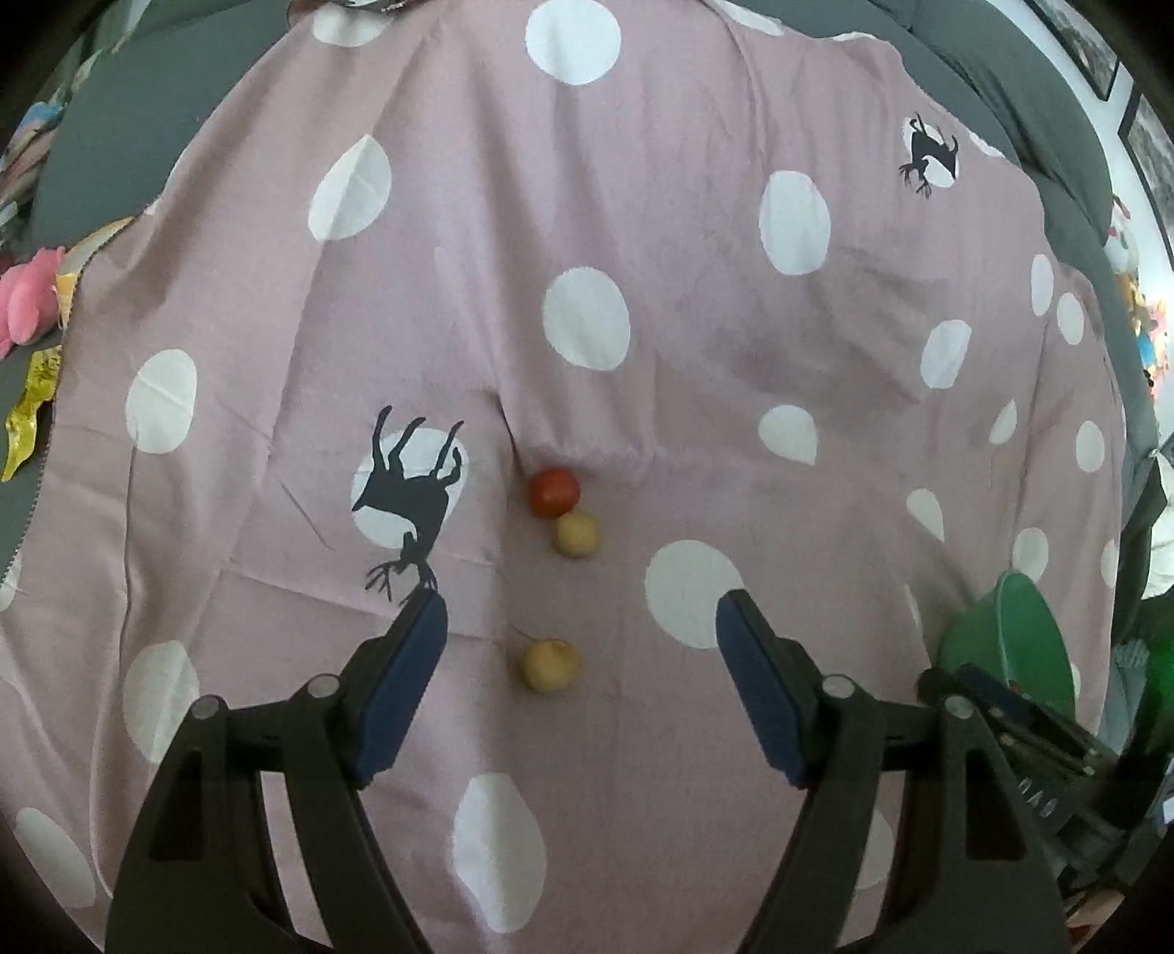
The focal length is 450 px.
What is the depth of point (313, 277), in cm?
20.1
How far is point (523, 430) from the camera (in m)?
0.24
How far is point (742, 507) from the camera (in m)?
0.29
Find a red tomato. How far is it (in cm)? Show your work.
Pixel: (552, 488)
Endpoints: (529, 501), (579, 485)
Apparent size = sqrt((579 - 529)^2 + (501 - 485)^2) = 52 px
Physical size: about 2.9 cm
Distance from the camera = focal length * physical size / apparent size = 450 * 2.9 / 52 = 25.1 cm
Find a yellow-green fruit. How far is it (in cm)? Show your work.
Pixel: (577, 531)
Endpoints: (576, 509), (576, 558)
Apparent size = 558 - 509 = 49 px
Physical size: about 2.6 cm
Distance from the camera = focal length * physical size / apparent size = 450 * 2.6 / 49 = 23.9 cm
